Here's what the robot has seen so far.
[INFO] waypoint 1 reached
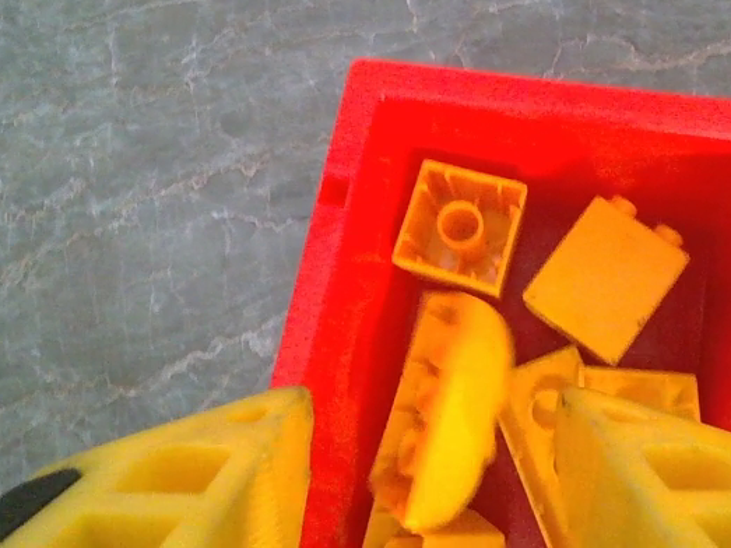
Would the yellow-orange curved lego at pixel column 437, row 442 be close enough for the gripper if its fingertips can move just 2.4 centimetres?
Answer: Nope
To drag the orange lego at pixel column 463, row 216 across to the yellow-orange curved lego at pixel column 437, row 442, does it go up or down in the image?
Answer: Down
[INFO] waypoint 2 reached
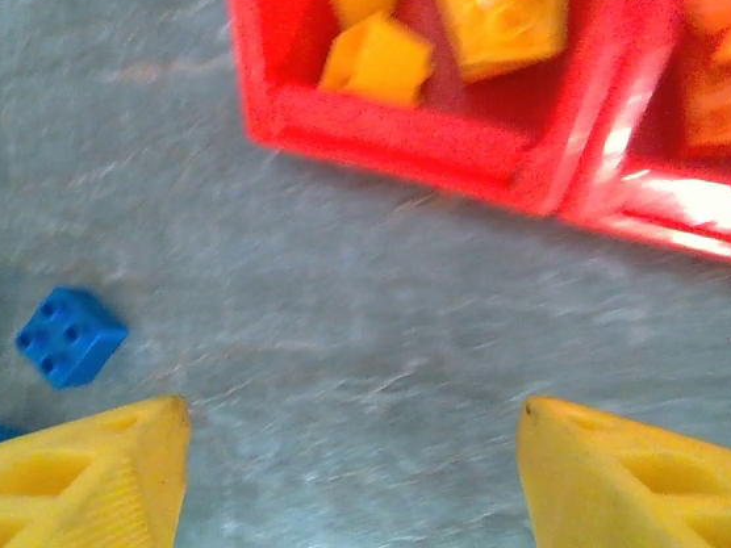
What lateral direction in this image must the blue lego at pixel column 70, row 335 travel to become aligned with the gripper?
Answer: Right
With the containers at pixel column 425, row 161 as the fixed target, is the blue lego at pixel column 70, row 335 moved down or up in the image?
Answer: Up
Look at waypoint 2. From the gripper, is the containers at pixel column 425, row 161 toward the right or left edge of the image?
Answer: Right
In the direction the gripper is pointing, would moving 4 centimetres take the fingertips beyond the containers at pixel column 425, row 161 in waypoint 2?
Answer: Nope
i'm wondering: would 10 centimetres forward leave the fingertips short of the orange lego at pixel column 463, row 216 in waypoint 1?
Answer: Nope
